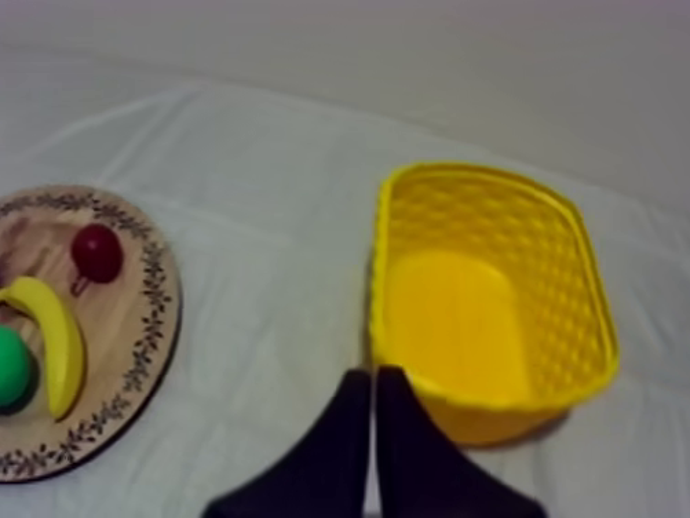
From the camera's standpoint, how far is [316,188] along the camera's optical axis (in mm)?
541

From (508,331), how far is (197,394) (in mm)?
268

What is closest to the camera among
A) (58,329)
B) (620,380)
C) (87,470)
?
(87,470)

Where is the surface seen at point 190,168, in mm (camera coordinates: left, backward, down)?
(163, -542, -94)

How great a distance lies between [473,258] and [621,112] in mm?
252

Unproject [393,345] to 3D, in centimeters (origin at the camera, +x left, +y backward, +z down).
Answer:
(-3.9, -42.9, 7.0)

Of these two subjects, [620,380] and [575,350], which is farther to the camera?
[620,380]

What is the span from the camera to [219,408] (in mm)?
388

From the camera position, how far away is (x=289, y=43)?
1.944 feet

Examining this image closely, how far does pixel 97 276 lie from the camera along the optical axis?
43.2cm

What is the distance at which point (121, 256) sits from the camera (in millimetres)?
444

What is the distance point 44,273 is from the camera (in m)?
0.442

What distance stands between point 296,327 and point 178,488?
0.164m

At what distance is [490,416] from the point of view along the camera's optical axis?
31.5cm

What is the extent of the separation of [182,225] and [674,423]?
0.497m

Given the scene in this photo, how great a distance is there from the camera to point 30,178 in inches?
20.13

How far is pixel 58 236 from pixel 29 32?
429 mm

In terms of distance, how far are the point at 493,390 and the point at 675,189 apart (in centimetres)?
37.3

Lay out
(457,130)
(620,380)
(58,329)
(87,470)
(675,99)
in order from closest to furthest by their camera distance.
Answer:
1. (87,470)
2. (58,329)
3. (620,380)
4. (675,99)
5. (457,130)

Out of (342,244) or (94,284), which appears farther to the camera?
(342,244)

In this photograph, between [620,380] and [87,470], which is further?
[620,380]

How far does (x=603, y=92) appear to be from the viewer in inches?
20.43

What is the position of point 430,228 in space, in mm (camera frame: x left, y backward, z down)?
(-76, -472, -28)
